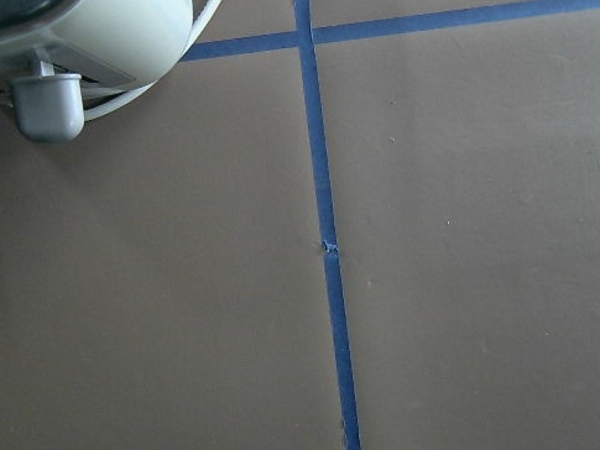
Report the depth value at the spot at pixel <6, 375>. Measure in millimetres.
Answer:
369
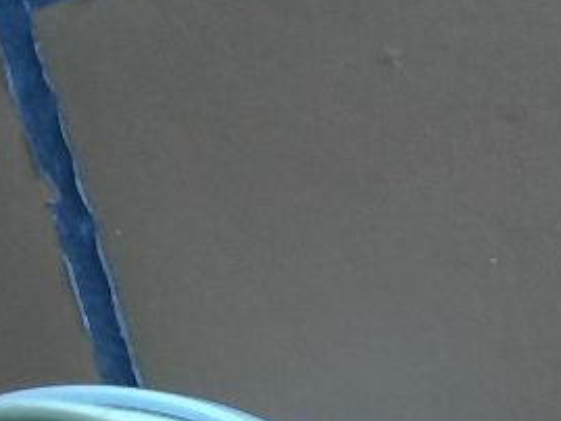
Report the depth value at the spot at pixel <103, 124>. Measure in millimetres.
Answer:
228
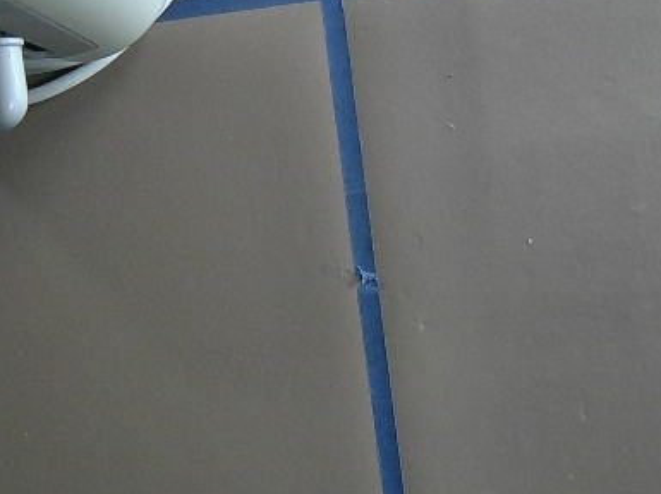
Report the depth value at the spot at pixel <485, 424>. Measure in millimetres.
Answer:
375
